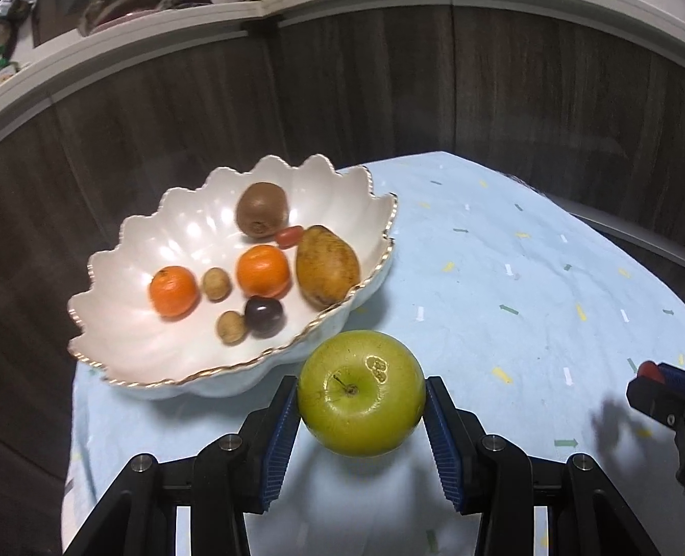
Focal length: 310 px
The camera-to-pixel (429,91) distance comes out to 442 mm.
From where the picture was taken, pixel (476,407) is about 165 mm away.
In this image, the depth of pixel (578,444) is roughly 128 mm.
